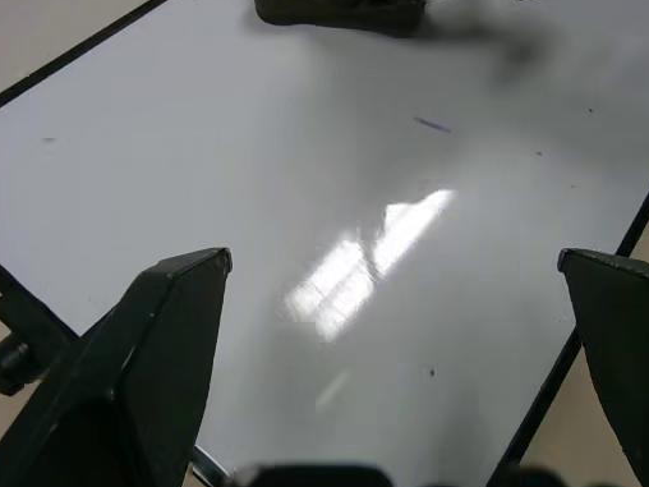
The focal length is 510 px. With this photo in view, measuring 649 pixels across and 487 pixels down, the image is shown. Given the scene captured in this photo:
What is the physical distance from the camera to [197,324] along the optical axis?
0.283 feet

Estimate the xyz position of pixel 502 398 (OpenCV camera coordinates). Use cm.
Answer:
(4.7, 4.1, 13.3)

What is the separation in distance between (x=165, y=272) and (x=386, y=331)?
3.04 inches

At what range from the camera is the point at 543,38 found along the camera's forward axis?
0.655ft

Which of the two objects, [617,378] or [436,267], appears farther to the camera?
[436,267]

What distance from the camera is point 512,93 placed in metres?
0.186

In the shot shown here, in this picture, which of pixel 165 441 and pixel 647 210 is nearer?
pixel 165 441

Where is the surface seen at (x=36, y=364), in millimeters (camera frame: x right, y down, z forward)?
(-69, 29, 125)

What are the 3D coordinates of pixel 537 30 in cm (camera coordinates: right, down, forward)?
(8.9, -9.0, 20.2)

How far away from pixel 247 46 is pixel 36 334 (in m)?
0.122

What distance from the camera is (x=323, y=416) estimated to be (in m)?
0.130

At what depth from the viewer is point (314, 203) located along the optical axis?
0.159 m

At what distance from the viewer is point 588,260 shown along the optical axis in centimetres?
9.3

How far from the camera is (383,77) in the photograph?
7.34 inches

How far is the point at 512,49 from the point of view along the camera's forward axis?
0.197 metres

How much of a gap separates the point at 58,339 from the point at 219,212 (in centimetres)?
5.4

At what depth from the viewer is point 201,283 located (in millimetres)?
88

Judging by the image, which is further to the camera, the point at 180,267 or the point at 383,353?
the point at 383,353

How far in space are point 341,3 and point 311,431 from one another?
14.0cm

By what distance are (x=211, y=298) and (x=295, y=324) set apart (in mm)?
49

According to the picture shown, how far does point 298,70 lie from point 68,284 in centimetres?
10.7
